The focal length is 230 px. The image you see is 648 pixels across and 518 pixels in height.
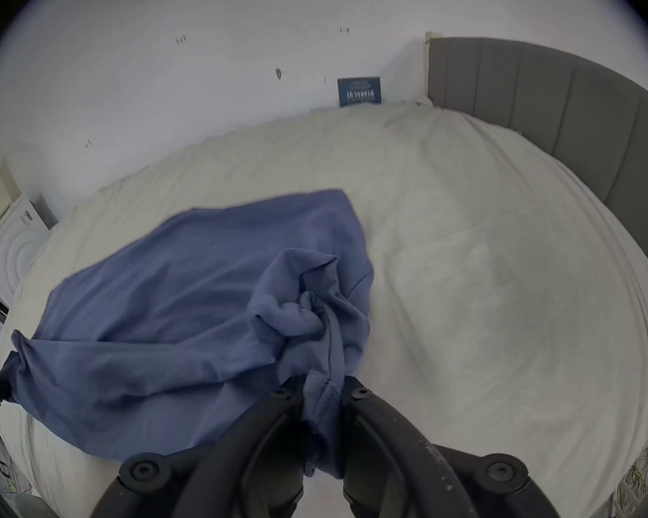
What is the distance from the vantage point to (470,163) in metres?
0.32

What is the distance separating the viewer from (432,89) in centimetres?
66.8

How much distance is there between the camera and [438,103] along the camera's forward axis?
658 mm

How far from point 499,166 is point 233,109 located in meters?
0.93

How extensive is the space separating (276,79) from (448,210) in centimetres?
86.8

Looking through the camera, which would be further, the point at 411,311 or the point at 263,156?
the point at 263,156

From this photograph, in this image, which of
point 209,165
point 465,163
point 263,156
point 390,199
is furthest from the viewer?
point 209,165

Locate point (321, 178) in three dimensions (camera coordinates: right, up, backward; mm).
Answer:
(-3, 120, -331)

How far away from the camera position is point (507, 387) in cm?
12.0

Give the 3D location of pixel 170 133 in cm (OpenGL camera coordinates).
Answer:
(-66.1, 55.9, -76.7)

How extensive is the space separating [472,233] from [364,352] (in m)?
0.18

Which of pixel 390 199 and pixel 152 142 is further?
pixel 152 142

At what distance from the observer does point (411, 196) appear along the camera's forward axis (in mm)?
276

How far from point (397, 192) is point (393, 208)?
36 millimetres

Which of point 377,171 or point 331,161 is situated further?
point 331,161

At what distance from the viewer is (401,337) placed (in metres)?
0.17

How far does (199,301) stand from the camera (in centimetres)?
19.1

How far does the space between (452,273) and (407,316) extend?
0.216 ft

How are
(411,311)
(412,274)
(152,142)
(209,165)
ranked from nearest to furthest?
1. (411,311)
2. (412,274)
3. (209,165)
4. (152,142)

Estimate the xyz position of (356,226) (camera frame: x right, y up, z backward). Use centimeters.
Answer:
(3.1, 3.1, -21.9)

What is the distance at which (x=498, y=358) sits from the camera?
138mm

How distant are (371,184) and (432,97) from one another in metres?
0.74

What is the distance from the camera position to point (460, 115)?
51.8cm
